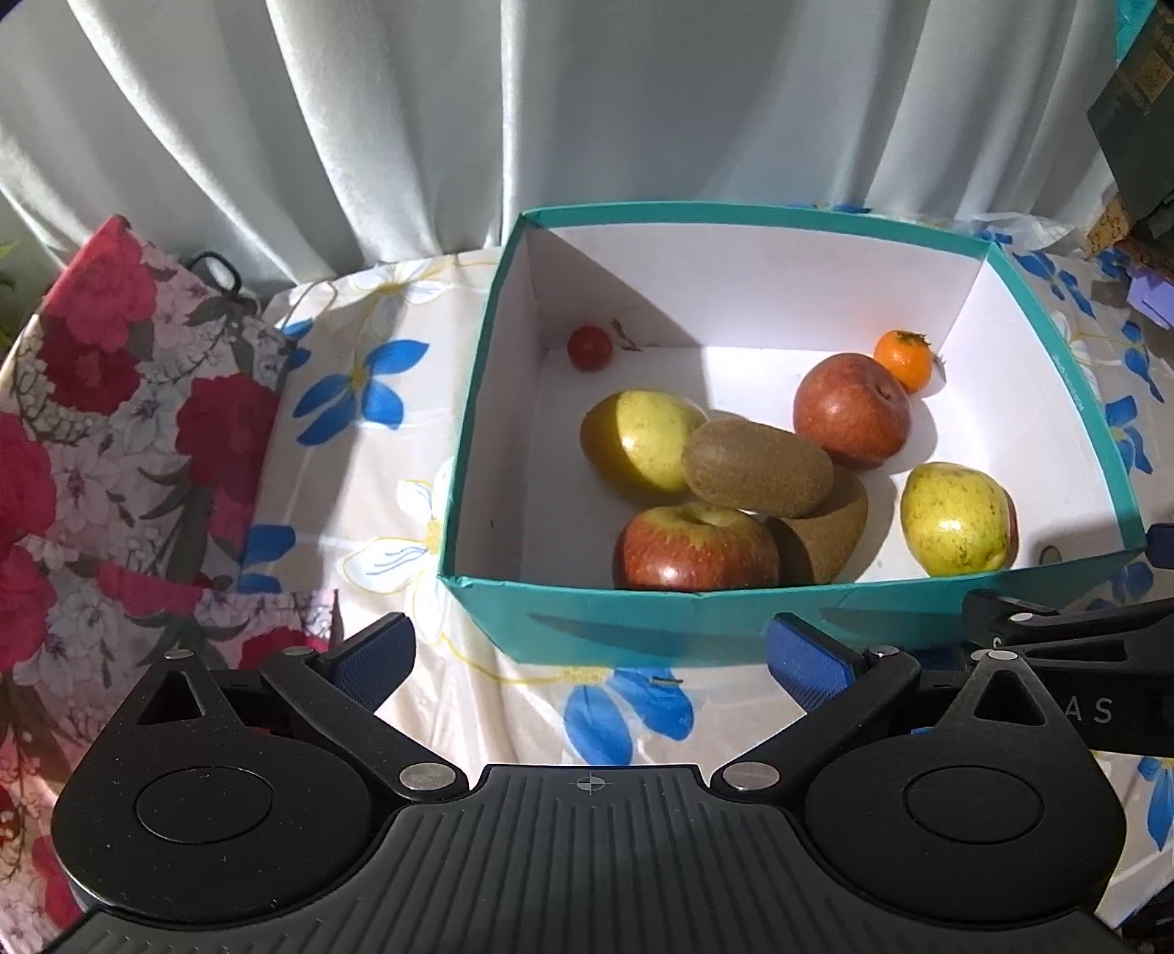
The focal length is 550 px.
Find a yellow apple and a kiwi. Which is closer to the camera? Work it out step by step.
Yellow apple: at (633, 435), depth: about 25.0 cm
Kiwi: at (743, 465), depth: about 21.7 cm
Comparison: 21.7 < 25.0
Closer to the camera: kiwi
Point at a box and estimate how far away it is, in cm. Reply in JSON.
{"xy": [723, 303], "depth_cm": 31.6}
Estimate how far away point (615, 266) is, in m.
0.298
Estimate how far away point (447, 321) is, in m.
0.383
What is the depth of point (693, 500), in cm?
26.0
